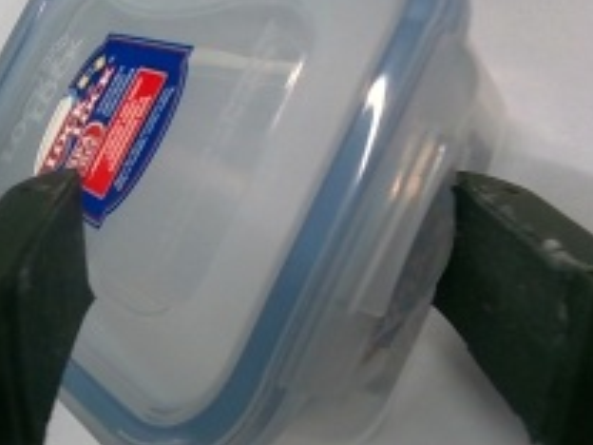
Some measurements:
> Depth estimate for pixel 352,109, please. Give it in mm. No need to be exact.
89 mm
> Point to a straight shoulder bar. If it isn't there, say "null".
null
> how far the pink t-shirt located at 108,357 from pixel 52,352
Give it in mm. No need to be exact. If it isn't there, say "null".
null
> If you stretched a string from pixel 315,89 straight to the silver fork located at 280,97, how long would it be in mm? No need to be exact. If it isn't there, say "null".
null
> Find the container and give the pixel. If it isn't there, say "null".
240,141
